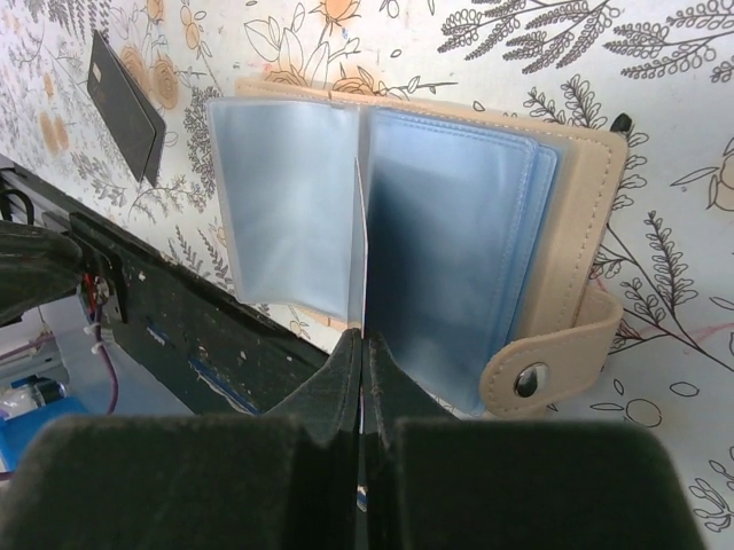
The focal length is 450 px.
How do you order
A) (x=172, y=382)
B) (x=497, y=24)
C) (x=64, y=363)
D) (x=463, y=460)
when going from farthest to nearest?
(x=64, y=363), (x=172, y=382), (x=497, y=24), (x=463, y=460)

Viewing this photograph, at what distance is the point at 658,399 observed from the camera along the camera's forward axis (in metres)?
0.125

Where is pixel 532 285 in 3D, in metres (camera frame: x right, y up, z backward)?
(0.050, -0.002, -0.135)

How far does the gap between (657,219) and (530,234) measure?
3.1 cm

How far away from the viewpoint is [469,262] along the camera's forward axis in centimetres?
14.3

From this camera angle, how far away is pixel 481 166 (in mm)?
131

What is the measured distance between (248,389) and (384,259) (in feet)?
0.594

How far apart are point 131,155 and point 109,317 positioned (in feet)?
0.736

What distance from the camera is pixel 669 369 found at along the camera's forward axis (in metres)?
0.121

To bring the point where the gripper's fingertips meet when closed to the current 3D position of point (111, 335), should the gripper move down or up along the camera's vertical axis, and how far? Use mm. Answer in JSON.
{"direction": "down", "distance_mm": 40}

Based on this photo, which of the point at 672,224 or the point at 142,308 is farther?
the point at 142,308

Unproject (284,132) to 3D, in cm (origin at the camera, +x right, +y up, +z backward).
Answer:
(-3.1, 5.5, -16.8)

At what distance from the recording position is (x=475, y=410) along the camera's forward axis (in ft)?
0.530

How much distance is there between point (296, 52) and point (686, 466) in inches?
7.64

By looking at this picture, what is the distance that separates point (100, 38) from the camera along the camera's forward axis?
11.35 inches

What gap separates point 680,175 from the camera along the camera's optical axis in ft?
0.351

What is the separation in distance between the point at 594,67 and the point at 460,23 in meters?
0.042

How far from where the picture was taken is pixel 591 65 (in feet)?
0.370

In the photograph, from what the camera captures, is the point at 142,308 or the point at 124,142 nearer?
the point at 124,142

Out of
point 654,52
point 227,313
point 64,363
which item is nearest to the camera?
point 654,52

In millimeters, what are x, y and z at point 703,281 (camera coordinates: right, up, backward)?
(83, 0, -110)

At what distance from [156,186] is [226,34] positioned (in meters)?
0.131

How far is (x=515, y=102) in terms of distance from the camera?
0.128 metres

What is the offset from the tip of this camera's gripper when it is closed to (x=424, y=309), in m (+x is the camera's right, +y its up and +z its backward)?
(0.022, 0.009, -0.011)

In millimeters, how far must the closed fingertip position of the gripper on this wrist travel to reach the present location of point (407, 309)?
24

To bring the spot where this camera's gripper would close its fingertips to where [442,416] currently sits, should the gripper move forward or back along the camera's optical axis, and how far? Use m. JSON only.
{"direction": "back", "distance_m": 0.070}

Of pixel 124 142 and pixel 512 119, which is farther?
pixel 124 142
